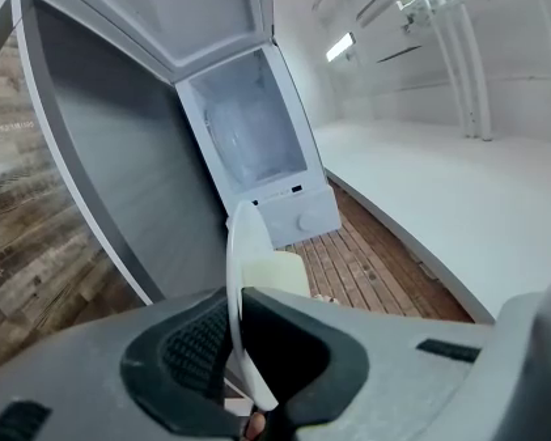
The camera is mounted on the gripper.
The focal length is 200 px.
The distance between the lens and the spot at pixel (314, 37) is 3504 mm.
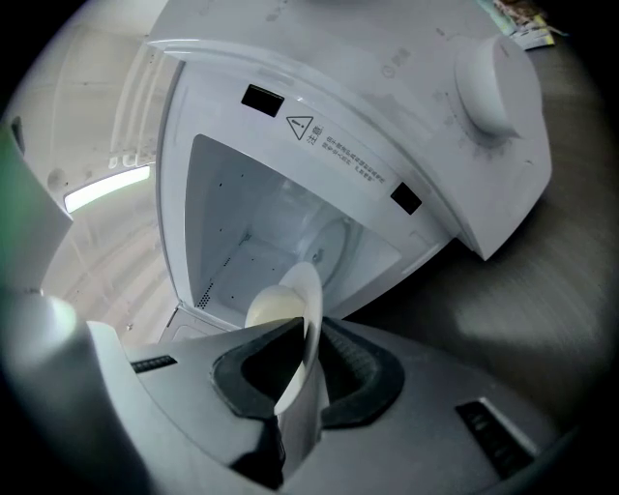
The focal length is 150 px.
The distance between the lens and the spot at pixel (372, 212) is 90 mm.
